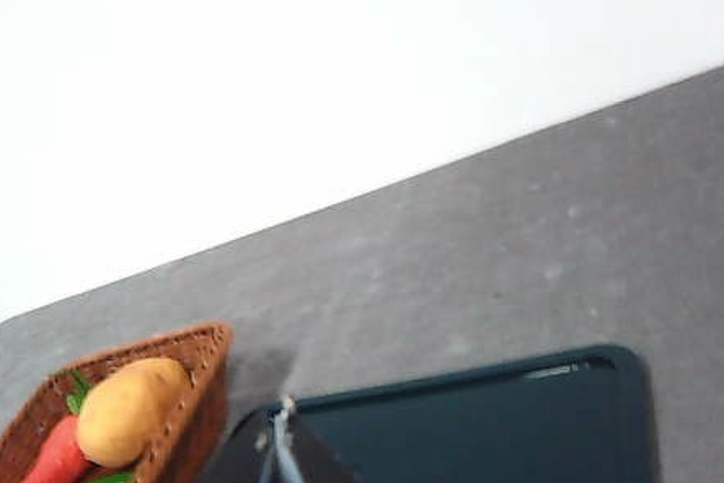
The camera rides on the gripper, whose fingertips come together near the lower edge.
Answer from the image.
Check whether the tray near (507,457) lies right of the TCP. yes
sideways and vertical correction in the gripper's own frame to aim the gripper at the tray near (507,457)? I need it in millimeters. 120 mm right and 147 mm down
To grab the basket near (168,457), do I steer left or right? left
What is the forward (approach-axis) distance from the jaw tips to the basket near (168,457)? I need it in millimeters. roughly 273 mm
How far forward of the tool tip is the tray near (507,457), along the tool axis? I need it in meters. roughly 0.220 m
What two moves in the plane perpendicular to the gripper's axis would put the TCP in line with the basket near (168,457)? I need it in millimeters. 65 mm left and 183 mm down
